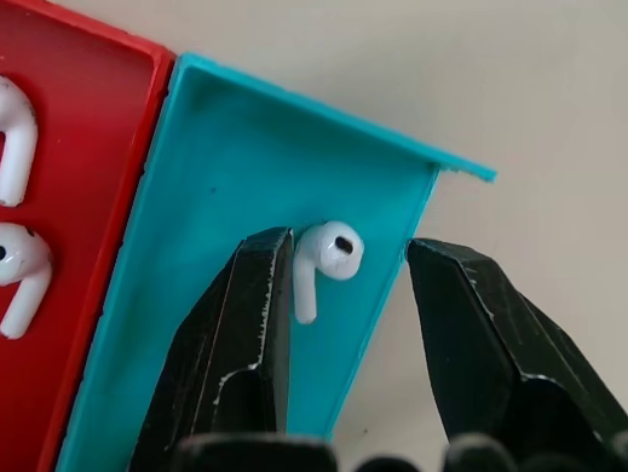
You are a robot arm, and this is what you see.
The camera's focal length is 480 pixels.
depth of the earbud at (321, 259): 12.1 cm
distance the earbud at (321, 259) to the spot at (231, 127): 3.9 cm
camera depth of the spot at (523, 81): 13.1 cm
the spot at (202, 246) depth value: 12.2 cm
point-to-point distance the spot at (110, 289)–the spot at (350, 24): 8.5 cm
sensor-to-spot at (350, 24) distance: 11.9 cm
